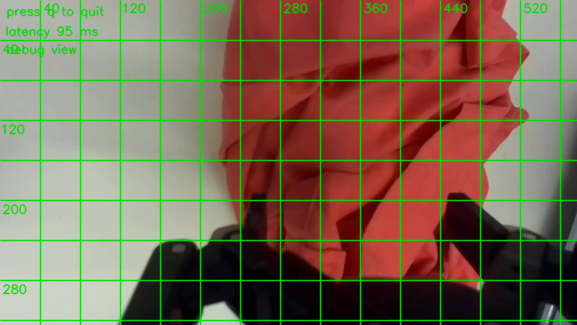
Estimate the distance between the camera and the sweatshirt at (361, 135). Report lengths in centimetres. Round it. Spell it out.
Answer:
twenty-one centimetres
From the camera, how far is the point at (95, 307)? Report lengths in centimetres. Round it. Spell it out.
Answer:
twenty-two centimetres
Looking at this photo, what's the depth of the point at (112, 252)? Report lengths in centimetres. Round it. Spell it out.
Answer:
twenty-two centimetres
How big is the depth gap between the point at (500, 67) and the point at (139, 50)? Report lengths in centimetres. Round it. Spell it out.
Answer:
four centimetres
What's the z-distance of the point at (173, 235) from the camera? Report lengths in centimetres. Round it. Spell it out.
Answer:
twenty-three centimetres
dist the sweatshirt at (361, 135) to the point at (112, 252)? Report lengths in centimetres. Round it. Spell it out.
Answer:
eighteen centimetres
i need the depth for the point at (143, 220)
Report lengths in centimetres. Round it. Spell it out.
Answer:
twenty-two centimetres
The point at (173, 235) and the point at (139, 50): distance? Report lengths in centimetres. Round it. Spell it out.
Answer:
twelve centimetres
